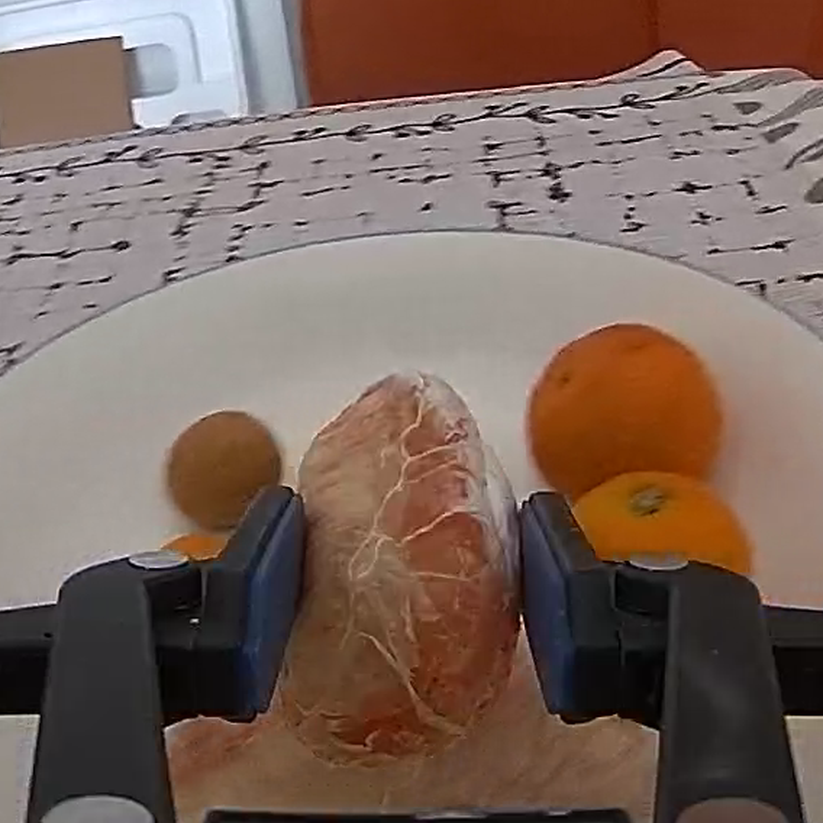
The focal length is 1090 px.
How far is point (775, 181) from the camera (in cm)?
35.3
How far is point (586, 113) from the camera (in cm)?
42.9
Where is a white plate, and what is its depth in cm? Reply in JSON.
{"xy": [36, 484], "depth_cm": 22.7}
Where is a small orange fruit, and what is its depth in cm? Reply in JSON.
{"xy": [623, 399], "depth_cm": 20.6}
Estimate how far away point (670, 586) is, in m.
0.094
